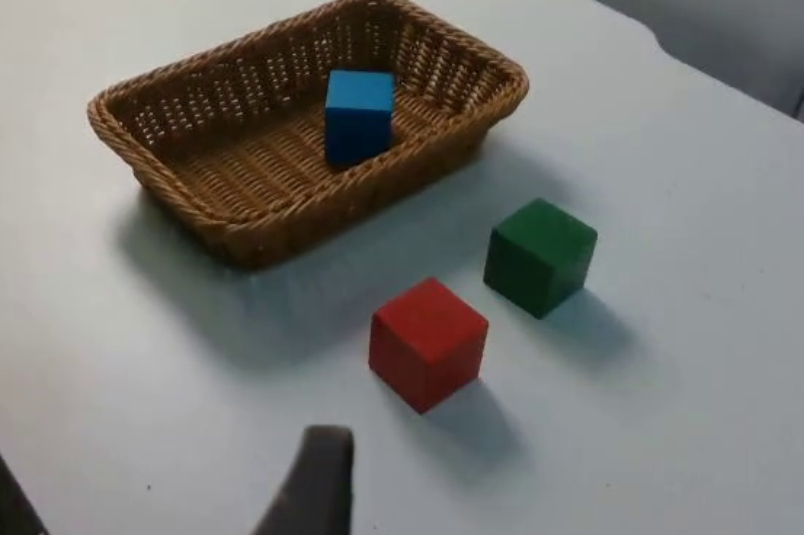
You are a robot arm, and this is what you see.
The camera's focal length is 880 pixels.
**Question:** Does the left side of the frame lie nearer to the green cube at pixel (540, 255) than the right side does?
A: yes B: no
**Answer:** B: no

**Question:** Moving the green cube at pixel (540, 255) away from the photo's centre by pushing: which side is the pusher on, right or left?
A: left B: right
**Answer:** A: left

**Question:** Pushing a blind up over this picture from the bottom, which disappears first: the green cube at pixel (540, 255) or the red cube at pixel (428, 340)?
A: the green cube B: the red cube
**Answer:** B: the red cube

